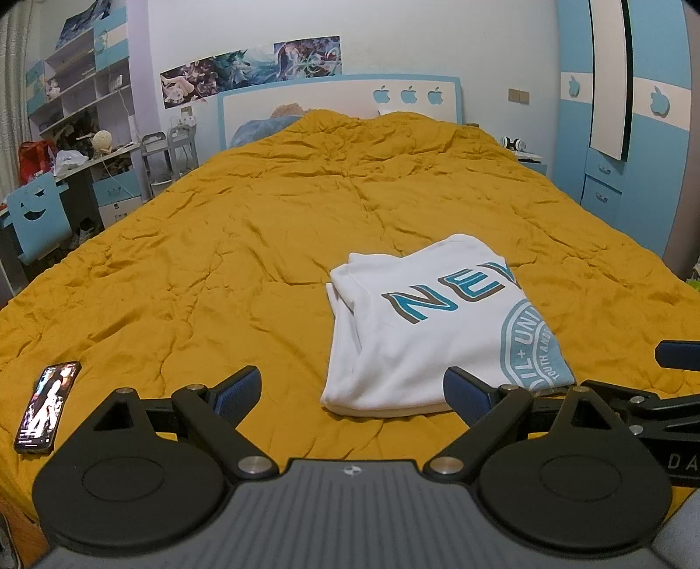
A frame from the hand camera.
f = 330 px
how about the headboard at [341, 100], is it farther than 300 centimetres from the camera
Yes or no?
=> no
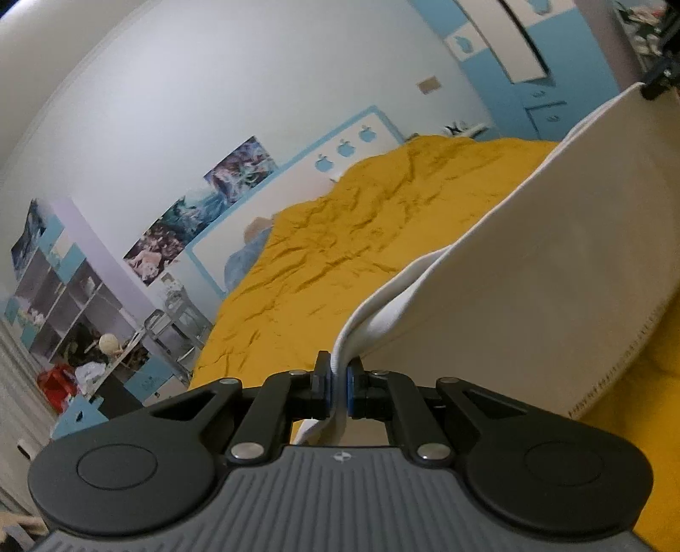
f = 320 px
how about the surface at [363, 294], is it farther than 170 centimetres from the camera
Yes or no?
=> no
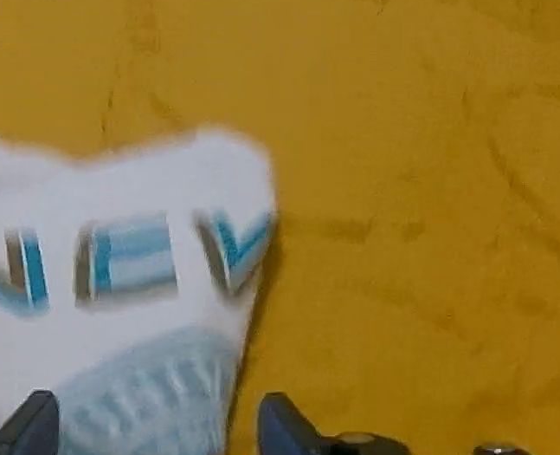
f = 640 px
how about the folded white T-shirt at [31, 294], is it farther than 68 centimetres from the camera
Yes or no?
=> no
